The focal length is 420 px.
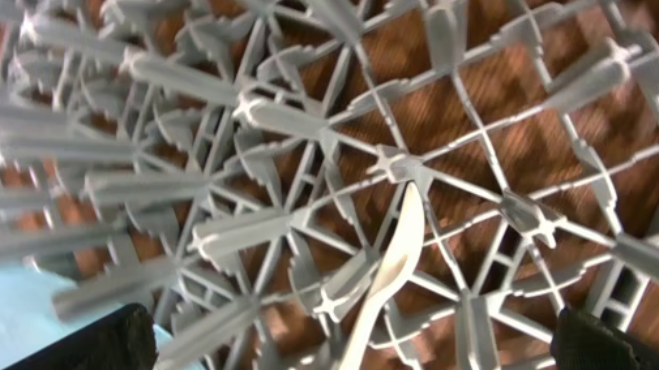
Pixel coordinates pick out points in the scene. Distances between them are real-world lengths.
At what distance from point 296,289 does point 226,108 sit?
0.11 m

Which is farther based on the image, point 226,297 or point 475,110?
point 226,297

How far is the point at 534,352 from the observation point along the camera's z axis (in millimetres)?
205

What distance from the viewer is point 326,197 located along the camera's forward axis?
20.7 cm

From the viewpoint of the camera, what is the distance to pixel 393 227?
0.717 ft

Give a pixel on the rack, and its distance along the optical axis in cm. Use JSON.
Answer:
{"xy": [245, 107], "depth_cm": 14.8}

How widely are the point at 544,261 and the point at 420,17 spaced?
0.13 m

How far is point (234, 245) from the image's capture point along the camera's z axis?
0.575 feet

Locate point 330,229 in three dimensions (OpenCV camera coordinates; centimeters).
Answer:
(0.1, 2.4, 23.1)

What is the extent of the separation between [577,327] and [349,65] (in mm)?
173

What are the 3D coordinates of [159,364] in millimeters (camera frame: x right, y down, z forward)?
(-66, 70, 170)

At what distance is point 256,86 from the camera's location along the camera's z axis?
0.23m

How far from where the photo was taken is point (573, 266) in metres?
0.19

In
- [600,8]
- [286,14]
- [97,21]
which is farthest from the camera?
[97,21]

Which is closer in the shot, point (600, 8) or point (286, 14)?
point (600, 8)

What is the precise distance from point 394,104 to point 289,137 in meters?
0.06

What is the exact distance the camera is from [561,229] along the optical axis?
0.20 metres

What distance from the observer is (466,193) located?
210 millimetres
